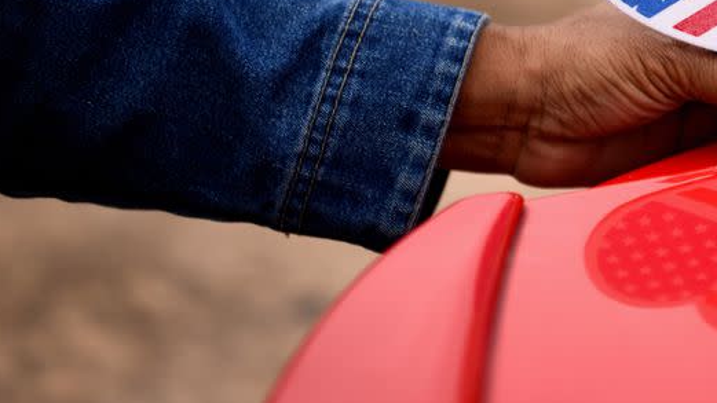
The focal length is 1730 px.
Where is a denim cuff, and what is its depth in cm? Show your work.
Pixel: (379, 123)
Edge pixels: (335, 238), (425, 4)
Apparent size = √((425 - 335)² + (238 - 4)²) = 251 px
Physical size ≈ 10.8 cm
Distance = focal length · physical size / apparent size = 1730 · 10.8 / 251 = 74.4 cm
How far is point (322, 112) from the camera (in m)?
0.74
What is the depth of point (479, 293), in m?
0.57
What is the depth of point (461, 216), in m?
0.60
